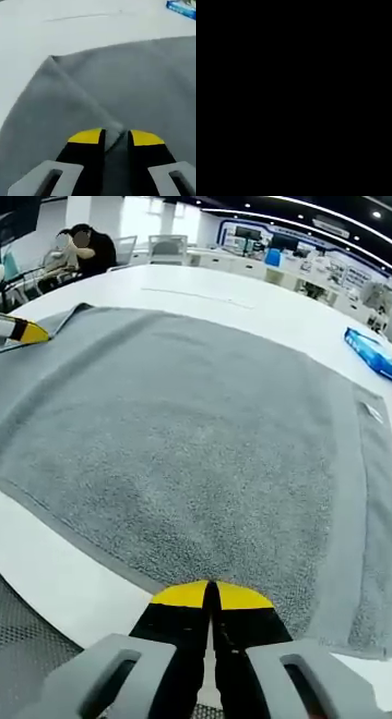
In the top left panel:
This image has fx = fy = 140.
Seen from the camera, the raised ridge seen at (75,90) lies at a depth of 6.6 in.
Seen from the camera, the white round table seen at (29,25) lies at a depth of 11.6 in.
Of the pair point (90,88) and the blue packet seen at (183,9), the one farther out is the blue packet seen at (183,9).
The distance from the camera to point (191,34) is 11.9 in.
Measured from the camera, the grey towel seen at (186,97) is 6.4 in away.
